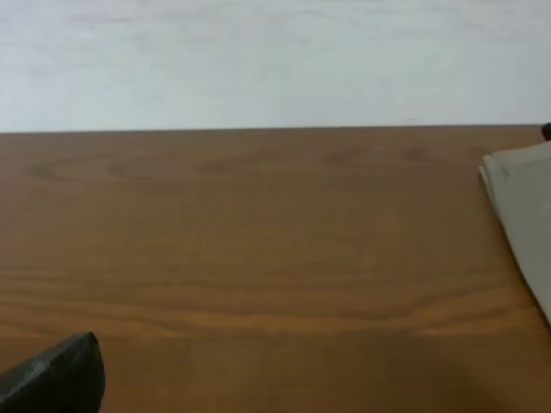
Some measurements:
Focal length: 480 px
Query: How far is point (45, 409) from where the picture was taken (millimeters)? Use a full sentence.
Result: Point (45, 409) appears at a camera distance of 87 millimeters.
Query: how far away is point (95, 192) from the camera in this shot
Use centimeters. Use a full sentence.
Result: The range from the camera to point (95, 192) is 51.0 centimeters.
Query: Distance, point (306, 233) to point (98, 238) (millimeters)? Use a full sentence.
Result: As the crow flies, point (306, 233) to point (98, 238) is 181 millimeters.
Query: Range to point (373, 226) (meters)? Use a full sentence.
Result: Along the camera's viewing axis, point (373, 226) is 0.416 meters out.
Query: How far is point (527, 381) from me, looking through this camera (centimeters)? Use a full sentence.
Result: From where the picture was taken, point (527, 381) is about 26.9 centimeters away.
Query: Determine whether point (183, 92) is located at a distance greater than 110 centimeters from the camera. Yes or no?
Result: no
